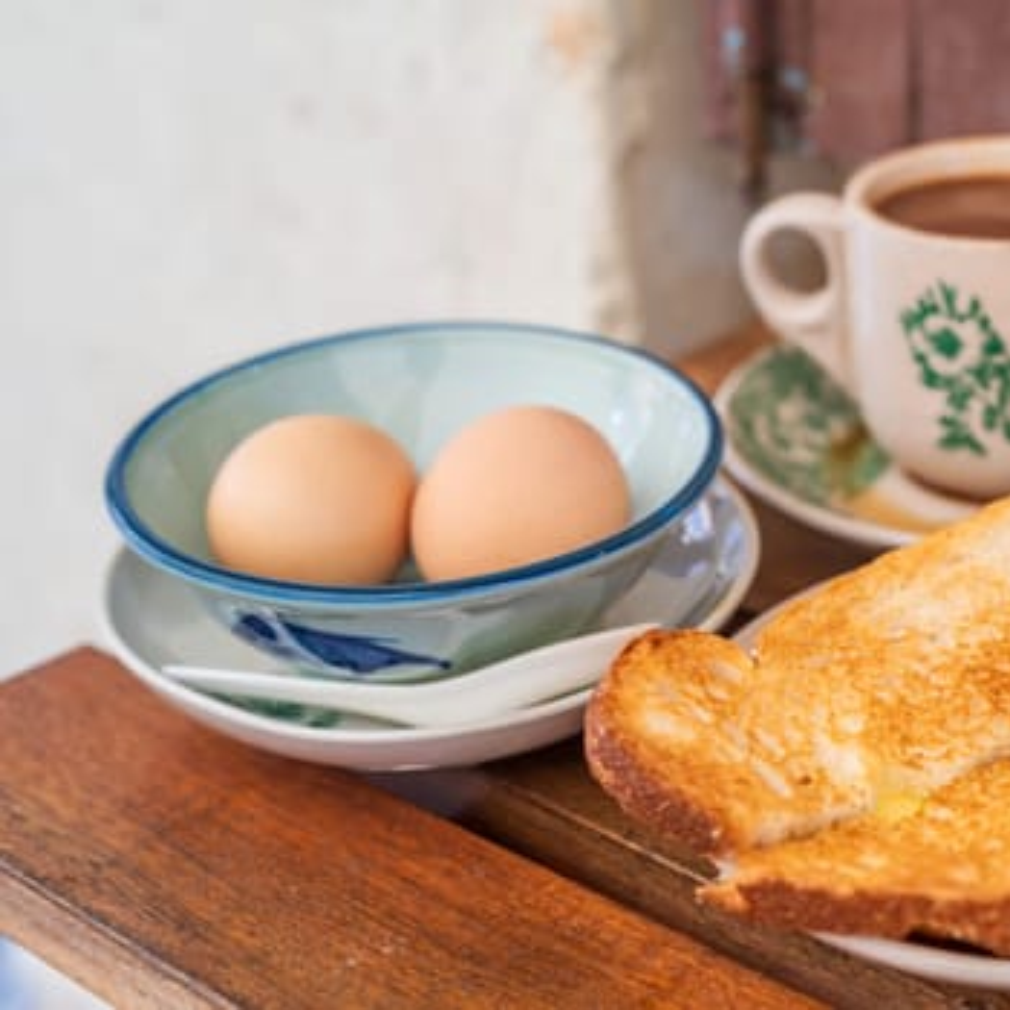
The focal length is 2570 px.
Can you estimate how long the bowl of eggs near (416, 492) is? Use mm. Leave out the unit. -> 130
